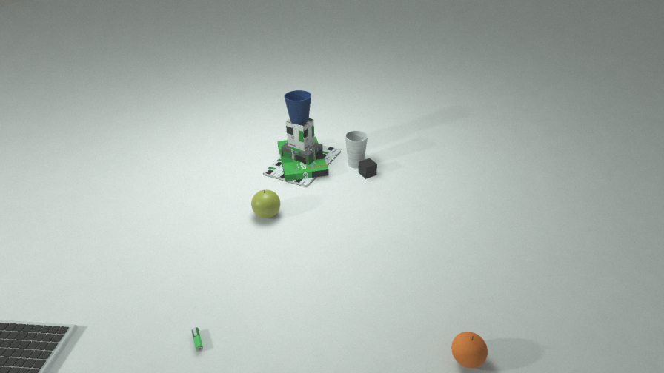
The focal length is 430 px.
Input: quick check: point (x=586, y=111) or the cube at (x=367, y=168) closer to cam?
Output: Point (x=586, y=111) and the cube at (x=367, y=168) differ in depth, and the closer of them is the cube at (x=367, y=168).
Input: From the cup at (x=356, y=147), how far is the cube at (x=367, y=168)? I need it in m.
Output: The direct distance between the cup at (x=356, y=147) and the cube at (x=367, y=168) works out to 0.08 m.
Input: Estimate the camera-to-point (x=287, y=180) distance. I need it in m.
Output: The distance from the camera to point (x=287, y=180) is 1.32 m.
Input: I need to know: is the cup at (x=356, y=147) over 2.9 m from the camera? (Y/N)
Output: N
